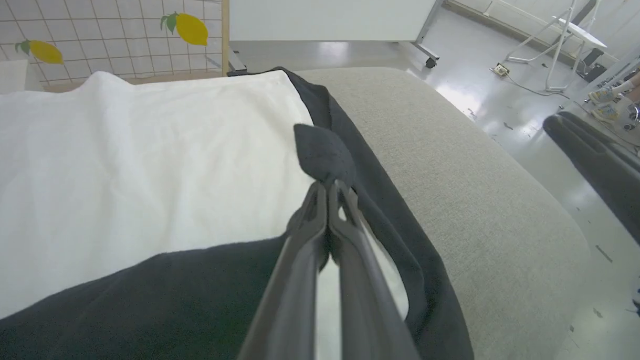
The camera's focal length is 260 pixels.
camera distance difference pixel (51, 224) vs the cuff at (324, 152): 5.6 centimetres
pixel (466, 105) distance from lens: 137.3 centimetres
real distance pixel (540, 39) to the cuff at (324, 152): 382.2 centimetres
nearer the camera, pixel (75, 148) or pixel (540, 39): Pixel (75, 148)
